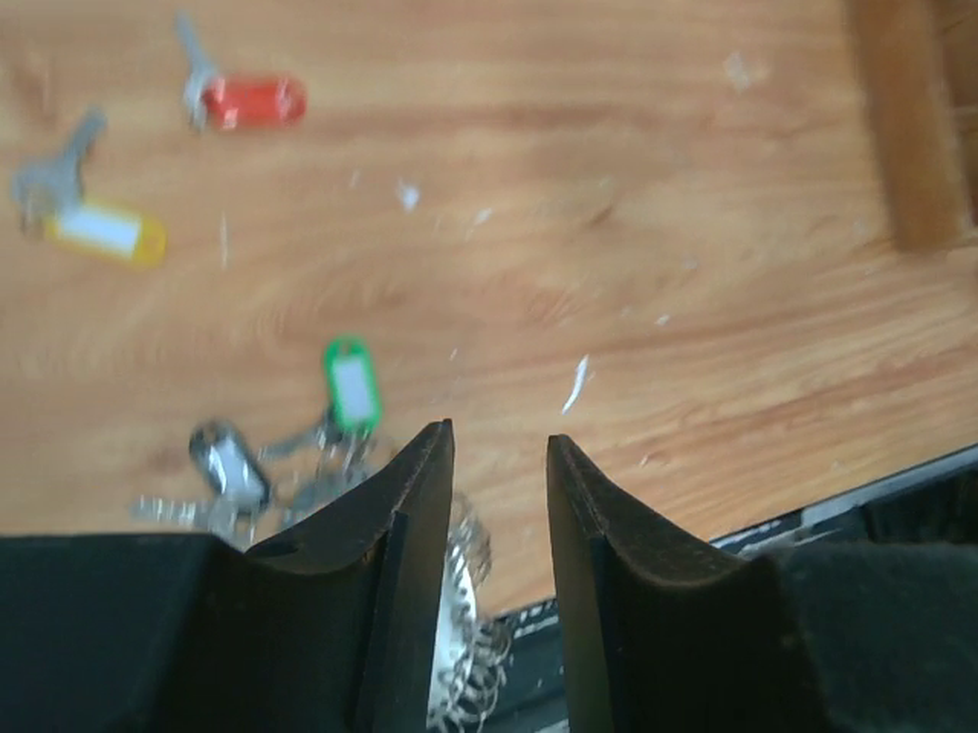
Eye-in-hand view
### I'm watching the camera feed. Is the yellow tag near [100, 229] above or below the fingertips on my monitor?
In the shot, the yellow tag near [100, 229] is above the fingertips.

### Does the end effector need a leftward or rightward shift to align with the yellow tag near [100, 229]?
The yellow tag near [100, 229]? left.

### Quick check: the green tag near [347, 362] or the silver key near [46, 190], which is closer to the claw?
That would be the green tag.

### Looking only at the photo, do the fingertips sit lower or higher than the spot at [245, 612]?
In the photo, the fingertips appear higher than the spot at [245, 612].

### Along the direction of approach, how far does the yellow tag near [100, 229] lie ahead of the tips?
Roughly 13.0 cm ahead of the tips.

